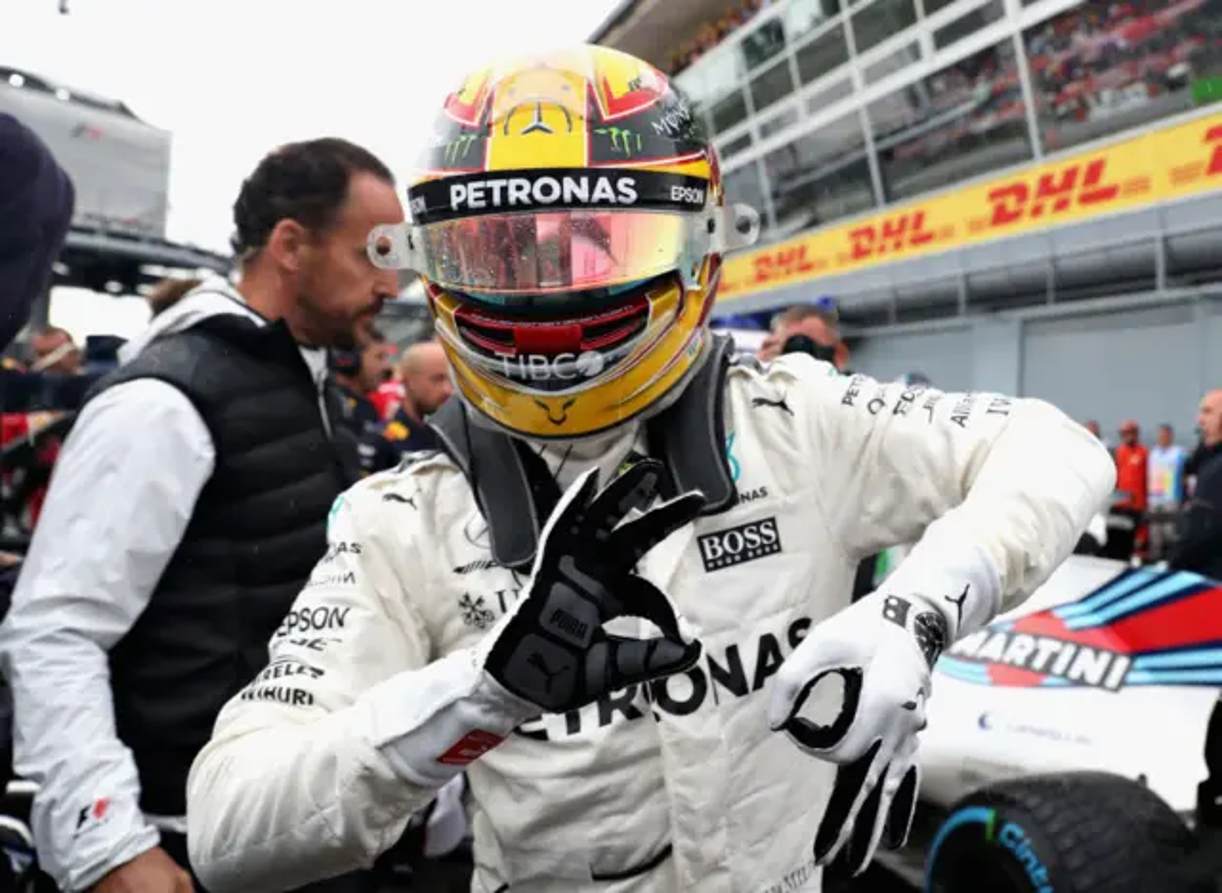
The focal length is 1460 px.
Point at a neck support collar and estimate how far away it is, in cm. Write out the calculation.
Pixel: (533, 485)
Endpoints: (472, 489), (724, 428)
Apparent size = √((724 - 472)² + (489 - 428)²) = 259 px
Real size ≈ 20.1 cm
Depth = focal length × real size / apparent size = 1460 × 20.1 / 259 = 113.3 cm
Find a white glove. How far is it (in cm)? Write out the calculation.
Pixel: (863, 716)
Endpoints: (852, 871), (875, 592)
Apparent size = √((875 - 852)² + (871 - 592)²) = 280 px
Real size ≈ 17.4 cm
Depth = focal length × real size / apparent size = 1460 × 17.4 / 280 = 90.7 cm
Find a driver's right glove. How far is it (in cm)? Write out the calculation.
Pixel: (594, 596)
Endpoints: (541, 710), (657, 462)
Apparent size = √((657 - 541)² + (710 - 462)²) = 274 px
Real size ≈ 17.3 cm
Depth = focal length × real size / apparent size = 1460 × 17.3 / 274 = 92.2 cm
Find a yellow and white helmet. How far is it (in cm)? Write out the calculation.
Pixel: (568, 241)
Endpoints: (568, 436), (571, 50)
Apparent size = √((571 - 568)² + (436 - 50)²) = 386 px
Real size ≈ 29.5 cm
Depth = focal length × real size / apparent size = 1460 × 29.5 / 386 = 111.6 cm
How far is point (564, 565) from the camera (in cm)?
92.9
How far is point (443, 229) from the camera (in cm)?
112.9
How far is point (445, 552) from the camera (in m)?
1.120
